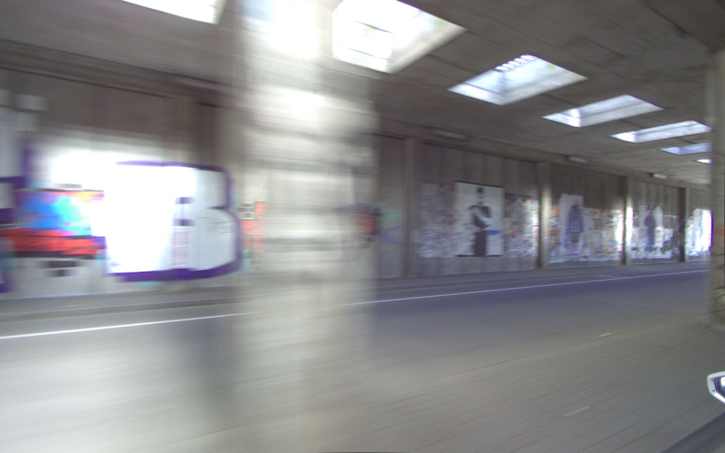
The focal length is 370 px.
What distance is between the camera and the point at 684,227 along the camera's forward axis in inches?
936

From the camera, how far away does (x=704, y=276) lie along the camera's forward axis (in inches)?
234

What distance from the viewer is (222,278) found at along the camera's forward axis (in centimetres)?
964

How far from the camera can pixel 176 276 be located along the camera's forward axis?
8.86 meters

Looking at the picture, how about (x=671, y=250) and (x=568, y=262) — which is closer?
(x=568, y=262)

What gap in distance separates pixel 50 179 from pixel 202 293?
3844 millimetres

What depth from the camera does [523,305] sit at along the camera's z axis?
792 centimetres

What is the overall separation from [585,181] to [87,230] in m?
19.7

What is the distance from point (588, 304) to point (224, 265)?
28.2 feet

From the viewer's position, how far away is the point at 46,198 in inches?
307

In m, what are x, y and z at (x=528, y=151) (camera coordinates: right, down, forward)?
(6.83, -3.13, 15.56)

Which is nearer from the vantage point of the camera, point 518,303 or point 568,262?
point 518,303

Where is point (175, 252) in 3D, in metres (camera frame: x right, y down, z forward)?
(-4.53, 0.53, 8.85)

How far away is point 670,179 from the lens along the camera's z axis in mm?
22452

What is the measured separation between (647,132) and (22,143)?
18337 millimetres

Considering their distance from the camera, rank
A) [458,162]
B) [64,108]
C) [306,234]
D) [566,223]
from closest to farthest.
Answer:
[306,234] → [64,108] → [458,162] → [566,223]

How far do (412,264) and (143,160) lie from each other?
8.20 meters

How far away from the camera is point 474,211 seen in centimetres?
1431

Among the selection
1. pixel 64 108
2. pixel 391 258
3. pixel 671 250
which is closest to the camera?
pixel 64 108

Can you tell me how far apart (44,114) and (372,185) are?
815 centimetres

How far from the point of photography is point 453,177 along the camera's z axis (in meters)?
13.8

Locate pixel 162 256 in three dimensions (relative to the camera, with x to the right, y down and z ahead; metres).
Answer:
(-4.89, 0.63, 8.97)

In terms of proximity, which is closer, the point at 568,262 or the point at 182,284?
the point at 182,284
